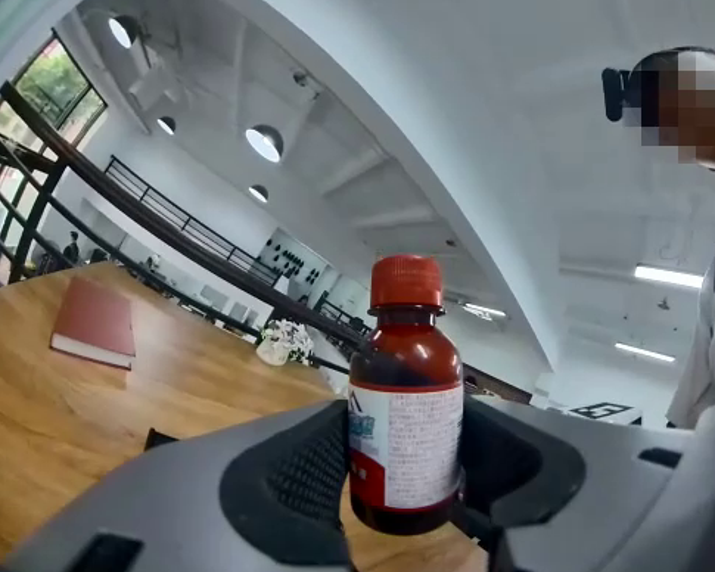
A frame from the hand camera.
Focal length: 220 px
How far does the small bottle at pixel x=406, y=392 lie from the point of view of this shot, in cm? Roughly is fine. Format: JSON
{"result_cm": 7}

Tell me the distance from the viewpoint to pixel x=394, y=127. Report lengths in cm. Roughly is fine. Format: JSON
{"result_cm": 120}

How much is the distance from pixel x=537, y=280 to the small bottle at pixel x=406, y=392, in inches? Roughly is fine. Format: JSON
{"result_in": 139}

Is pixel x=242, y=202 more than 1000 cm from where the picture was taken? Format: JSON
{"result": false}

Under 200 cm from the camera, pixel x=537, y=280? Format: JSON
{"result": false}

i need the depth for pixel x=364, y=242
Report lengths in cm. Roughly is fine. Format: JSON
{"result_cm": 710}

